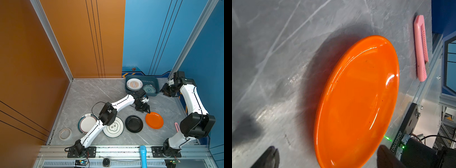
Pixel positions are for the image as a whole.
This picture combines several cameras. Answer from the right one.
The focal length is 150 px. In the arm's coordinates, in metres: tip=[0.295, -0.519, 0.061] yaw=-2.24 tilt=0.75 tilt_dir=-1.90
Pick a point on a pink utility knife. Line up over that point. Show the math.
Pink utility knife: pixel (421, 49)
Going straight down, the gripper lands at: (293, 125)
Gap right in the image ≈ 0.268 m
Gap up in the image ≈ 0.043 m
Image right, in the arm's axes = (cos(yaw), sin(yaw)) = (cos(-2.24), sin(-2.24)) = (-0.620, -0.784)
Image up, in the arm's axes = (-sin(yaw), cos(yaw)) = (0.784, -0.620)
Move = gap right · image right + gap up · image up = 0.268 · (-0.620, -0.784) + 0.043 · (0.784, -0.620) = (-0.132, -0.237) m
Goal = tip + move = (0.295, -0.519) + (-0.132, -0.237) = (0.163, -0.756) m
Length of the move = √((-0.132)² + (-0.237)²) = 0.271 m
Already lined up (within 0.02 m)? 0.271 ≥ 0.02, so no
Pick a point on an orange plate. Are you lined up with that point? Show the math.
Orange plate: pixel (357, 105)
Going straight down, the gripper lands at: (293, 125)
Gap right in the image ≈ 0.081 m
Gap up in the image ≈ -0.007 m (as if seen from straight overhead; perspective puts the point's pixel above the landing spot)
Image right, in the arm's axes = (cos(yaw), sin(yaw)) = (cos(-2.24), sin(-2.24)) = (-0.620, -0.784)
Image up, in the arm's axes = (-sin(yaw), cos(yaw)) = (0.784, -0.620)
Move = gap right · image right + gap up · image up = 0.081 · (-0.620, -0.784) + (-0.007) · (0.784, -0.620) = (-0.056, -0.059) m
Goal = tip + move = (0.295, -0.519) + (-0.056, -0.059) = (0.239, -0.578) m
Length of the move = √((-0.056)² + (-0.059)²) = 0.081 m
Lined up (within 0.02 m)? 0.081 ≥ 0.02, so no
